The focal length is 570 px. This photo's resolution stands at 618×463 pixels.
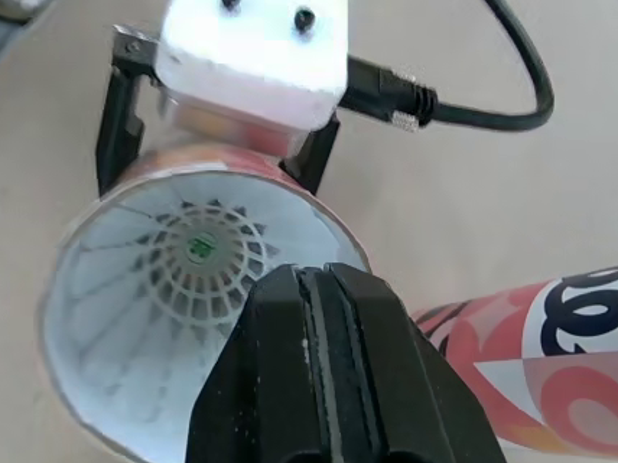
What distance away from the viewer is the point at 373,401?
6.2cm

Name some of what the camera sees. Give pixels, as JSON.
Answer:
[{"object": "white shuttlecock", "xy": [198, 251]}]

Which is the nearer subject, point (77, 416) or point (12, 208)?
point (77, 416)

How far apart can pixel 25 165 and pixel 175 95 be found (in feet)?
0.448

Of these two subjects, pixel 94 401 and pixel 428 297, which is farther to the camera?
pixel 428 297

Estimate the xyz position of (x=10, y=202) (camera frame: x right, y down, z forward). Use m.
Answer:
(-0.130, -0.013, 0.236)

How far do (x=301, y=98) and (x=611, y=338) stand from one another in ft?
0.401

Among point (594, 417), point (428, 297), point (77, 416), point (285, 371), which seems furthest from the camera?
point (428, 297)

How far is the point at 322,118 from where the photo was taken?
0.146 metres

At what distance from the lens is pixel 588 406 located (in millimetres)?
189

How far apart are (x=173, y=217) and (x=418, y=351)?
0.090 meters

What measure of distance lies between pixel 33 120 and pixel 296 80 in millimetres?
169

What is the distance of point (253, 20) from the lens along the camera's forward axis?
14.1cm

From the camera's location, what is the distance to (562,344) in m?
0.196

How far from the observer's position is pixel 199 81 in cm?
13.7

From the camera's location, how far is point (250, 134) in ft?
0.508

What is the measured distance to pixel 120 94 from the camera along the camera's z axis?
200mm

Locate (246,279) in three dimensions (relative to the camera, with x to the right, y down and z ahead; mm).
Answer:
(-19, 14, 166)
